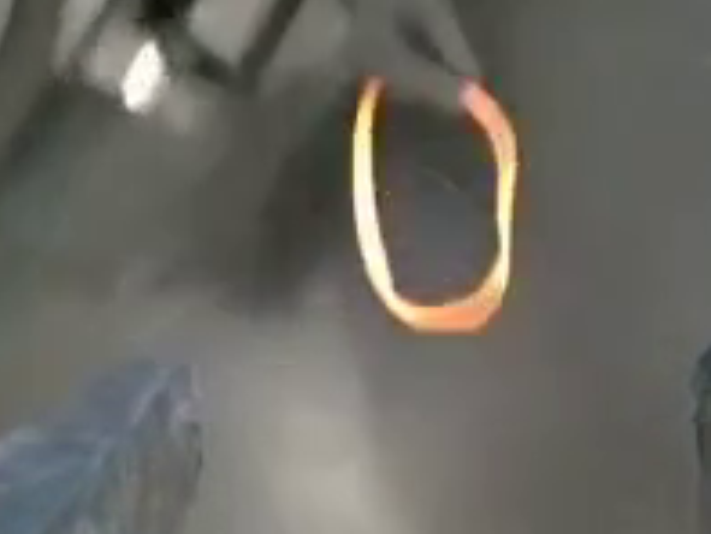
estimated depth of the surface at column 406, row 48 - 28.1 cm.
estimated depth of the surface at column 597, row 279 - 30.7 cm.
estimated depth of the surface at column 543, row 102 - 31.9 cm.
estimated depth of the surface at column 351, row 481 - 31.0 cm.
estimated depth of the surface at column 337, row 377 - 31.6 cm.
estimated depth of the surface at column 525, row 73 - 32.2 cm.
